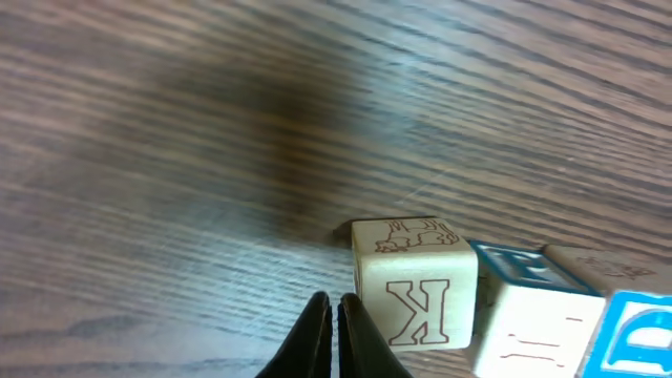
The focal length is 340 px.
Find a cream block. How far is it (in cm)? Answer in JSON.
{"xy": [414, 294], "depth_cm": 9.1}
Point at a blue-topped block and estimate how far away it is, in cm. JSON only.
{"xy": [522, 266], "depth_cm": 10.4}
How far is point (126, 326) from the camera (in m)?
0.12
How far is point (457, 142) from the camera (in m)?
0.11
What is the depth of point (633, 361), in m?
0.10
